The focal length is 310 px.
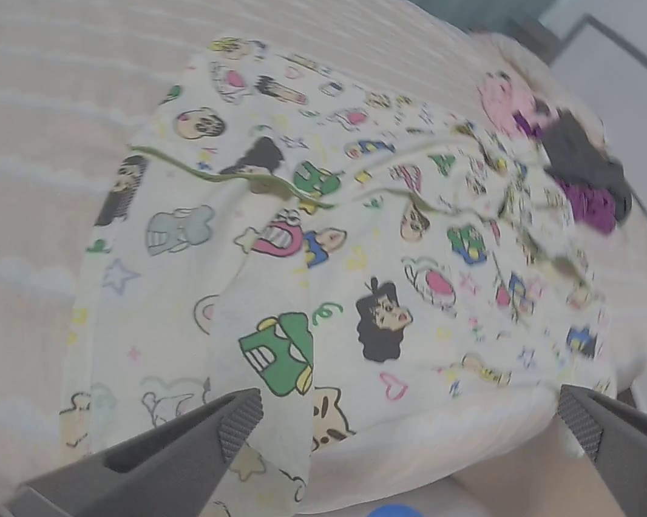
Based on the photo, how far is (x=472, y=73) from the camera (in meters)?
0.71

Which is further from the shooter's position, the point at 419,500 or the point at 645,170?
the point at 645,170

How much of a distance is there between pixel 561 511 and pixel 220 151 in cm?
107.7

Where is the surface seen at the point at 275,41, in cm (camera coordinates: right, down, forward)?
(-8.5, -30.7, 40.5)

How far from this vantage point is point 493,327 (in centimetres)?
25.2

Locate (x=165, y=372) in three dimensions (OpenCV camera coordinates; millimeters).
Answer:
(-85, 59, 161)

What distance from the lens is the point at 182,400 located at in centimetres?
15.6

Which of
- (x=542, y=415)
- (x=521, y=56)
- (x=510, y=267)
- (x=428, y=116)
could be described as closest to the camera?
(x=542, y=415)

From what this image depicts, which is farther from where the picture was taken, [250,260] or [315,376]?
[250,260]

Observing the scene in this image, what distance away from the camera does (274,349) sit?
0.18 metres

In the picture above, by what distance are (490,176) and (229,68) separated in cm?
36.6

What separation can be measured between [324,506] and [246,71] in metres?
0.42

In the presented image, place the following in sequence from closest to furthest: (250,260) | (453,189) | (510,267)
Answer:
(250,260)
(510,267)
(453,189)

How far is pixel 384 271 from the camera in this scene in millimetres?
247

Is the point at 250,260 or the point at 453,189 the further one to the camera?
the point at 453,189

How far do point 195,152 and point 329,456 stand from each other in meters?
0.24

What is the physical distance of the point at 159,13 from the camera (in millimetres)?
351

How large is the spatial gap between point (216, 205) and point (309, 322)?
10.5 cm

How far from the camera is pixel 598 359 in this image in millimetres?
267

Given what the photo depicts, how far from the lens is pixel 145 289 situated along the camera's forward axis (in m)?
0.18

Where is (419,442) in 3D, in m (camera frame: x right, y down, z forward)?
(0.061, 0.130, 0.196)

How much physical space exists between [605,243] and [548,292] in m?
0.37

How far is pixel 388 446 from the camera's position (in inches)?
7.40
